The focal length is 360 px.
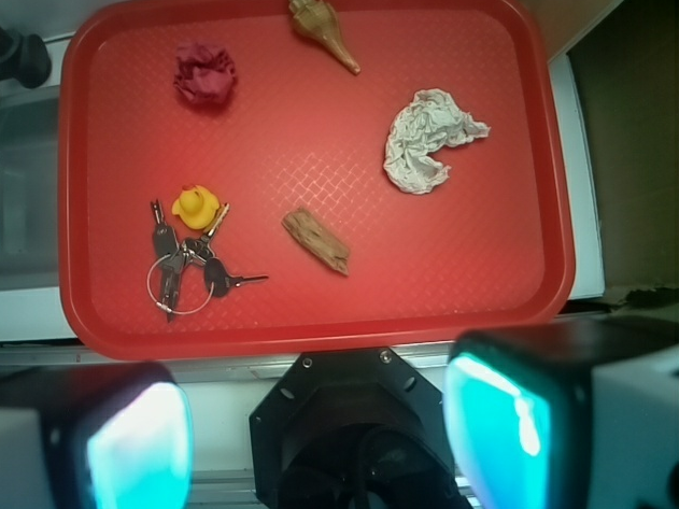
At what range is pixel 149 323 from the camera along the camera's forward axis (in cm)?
27.5

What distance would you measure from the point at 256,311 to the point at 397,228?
0.135 meters

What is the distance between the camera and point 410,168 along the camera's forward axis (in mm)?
296

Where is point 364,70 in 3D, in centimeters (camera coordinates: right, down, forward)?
(2.2, -15.9, 30.5)

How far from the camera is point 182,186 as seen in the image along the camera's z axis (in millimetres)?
284

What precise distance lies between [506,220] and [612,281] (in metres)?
0.114

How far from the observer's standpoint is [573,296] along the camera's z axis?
1.031 ft

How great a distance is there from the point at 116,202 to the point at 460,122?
0.293 m

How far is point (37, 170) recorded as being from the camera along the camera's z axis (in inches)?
11.09

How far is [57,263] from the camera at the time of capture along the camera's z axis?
10.95 inches

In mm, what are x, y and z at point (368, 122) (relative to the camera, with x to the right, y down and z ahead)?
(25, -113, 303)

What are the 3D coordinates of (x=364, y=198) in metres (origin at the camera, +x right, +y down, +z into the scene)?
(0.021, -0.047, 0.298)

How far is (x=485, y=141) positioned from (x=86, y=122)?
1.130 ft

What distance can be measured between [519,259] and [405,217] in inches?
4.13

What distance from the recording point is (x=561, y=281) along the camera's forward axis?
11.32 inches

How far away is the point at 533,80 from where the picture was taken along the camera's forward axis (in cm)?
30.3

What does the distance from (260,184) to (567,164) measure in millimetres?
275

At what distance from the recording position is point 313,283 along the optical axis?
29.0 centimetres
